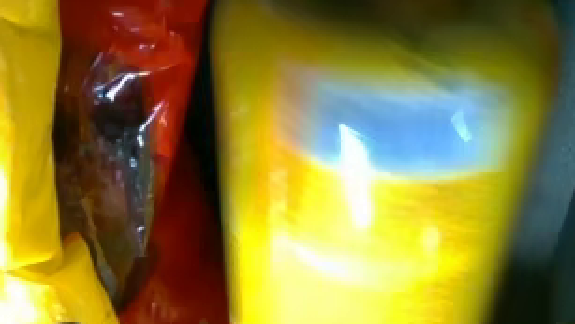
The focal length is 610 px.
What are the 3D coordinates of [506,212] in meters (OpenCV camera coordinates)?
(0.037, 0.009, 0.102)

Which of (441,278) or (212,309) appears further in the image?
(212,309)

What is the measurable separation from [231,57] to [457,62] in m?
0.037

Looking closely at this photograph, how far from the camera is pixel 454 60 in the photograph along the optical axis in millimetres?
86

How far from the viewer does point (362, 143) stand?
3.57 inches

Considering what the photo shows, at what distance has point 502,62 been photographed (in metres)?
0.087

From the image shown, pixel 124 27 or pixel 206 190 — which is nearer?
pixel 124 27

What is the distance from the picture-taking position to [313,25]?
0.090m

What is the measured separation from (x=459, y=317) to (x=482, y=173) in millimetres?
34

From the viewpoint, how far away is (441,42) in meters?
0.086

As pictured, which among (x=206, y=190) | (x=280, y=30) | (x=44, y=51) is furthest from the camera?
(x=206, y=190)

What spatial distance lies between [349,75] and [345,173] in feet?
0.051

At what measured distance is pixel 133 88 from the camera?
0.350 ft

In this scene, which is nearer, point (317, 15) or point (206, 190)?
point (317, 15)

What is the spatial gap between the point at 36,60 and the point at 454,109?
0.183 feet

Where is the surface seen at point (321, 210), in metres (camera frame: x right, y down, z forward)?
(0.006, 0.008, 0.100)

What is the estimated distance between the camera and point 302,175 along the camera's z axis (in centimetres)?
9.8

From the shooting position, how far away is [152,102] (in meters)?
0.110

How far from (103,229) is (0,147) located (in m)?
0.047

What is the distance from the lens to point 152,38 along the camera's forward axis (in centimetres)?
10.1

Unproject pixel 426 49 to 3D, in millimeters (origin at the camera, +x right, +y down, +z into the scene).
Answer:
(20, -16, 86)

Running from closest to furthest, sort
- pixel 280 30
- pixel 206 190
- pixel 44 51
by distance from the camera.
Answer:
pixel 44 51 → pixel 280 30 → pixel 206 190

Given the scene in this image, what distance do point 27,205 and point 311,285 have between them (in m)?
0.050
